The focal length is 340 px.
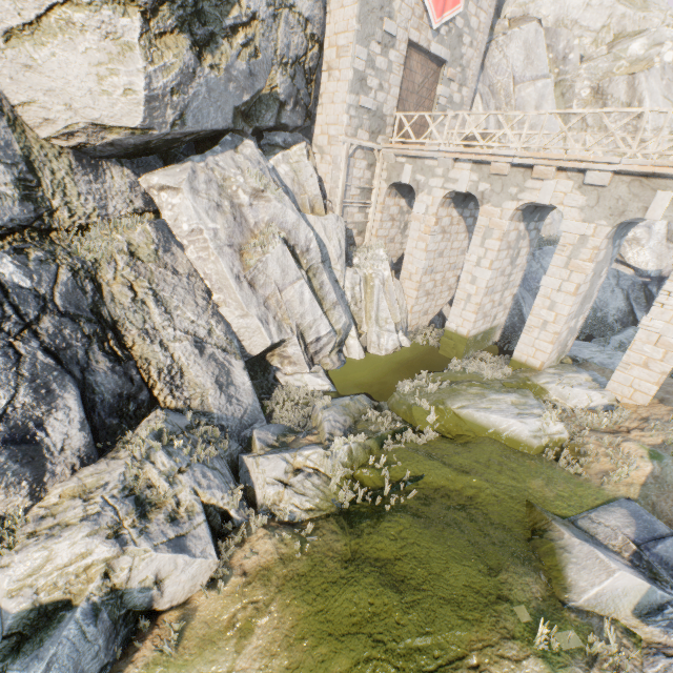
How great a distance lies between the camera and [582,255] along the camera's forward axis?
10.9 m

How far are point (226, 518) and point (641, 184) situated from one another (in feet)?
45.9

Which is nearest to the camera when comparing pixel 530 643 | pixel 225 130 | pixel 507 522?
pixel 530 643

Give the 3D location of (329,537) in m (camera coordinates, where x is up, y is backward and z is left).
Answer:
(-4.03, -6.73, 0.14)

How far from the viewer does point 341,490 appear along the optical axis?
748 cm

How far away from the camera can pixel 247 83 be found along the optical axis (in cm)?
1090

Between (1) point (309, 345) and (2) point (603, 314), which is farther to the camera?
(2) point (603, 314)

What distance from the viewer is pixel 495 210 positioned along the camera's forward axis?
1248 centimetres

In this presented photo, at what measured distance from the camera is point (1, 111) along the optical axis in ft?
25.3

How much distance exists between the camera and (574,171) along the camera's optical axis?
1056 cm

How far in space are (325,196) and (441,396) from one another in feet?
34.1

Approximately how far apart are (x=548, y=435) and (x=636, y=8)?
1241 inches

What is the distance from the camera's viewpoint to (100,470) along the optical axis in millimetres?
6492

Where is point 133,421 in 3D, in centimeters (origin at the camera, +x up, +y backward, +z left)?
(-198, -788, 476)

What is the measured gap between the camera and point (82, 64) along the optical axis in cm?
796

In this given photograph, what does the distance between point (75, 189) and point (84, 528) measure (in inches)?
311

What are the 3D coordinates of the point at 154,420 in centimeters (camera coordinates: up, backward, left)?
(-198, -798, 433)

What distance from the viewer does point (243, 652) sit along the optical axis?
5.29m

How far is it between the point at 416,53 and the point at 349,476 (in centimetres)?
1762

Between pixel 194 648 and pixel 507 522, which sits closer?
pixel 194 648

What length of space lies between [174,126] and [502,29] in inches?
878

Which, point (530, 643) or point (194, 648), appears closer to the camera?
point (530, 643)

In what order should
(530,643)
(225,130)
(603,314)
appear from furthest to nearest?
(603,314), (225,130), (530,643)
